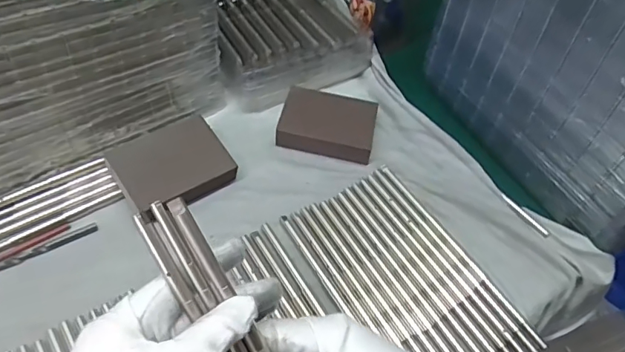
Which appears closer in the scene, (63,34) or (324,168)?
(63,34)

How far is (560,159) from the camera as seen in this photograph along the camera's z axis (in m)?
0.44

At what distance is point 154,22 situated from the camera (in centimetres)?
41.8

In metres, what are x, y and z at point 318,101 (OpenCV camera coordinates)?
(0.007, -0.078, 0.514)

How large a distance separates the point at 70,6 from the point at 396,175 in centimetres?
31.5

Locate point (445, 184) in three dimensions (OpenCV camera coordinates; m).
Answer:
(0.131, 0.008, 0.482)

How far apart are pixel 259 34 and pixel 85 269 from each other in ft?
1.00

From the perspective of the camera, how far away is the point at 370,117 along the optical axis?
0.51 m

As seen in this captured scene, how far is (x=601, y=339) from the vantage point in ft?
2.35

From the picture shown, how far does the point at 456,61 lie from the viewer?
0.52 meters

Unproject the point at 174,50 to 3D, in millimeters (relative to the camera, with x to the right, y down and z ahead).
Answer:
(-126, -115, 449)

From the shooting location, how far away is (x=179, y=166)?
1.483ft

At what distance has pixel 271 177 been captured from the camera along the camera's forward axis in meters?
0.47

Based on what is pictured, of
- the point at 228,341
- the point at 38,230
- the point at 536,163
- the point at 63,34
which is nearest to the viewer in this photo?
the point at 228,341

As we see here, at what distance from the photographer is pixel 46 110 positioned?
1.336 feet

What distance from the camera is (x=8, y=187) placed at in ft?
1.41

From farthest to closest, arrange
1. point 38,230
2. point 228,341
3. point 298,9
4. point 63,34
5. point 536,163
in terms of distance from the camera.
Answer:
point 298,9 > point 536,163 > point 38,230 > point 63,34 > point 228,341

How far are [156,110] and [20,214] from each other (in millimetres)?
150

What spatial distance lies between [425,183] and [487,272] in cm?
10.4

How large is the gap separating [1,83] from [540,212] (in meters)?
0.49

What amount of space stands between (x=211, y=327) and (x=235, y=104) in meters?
0.33

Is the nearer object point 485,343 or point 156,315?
point 156,315

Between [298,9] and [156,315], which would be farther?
[298,9]
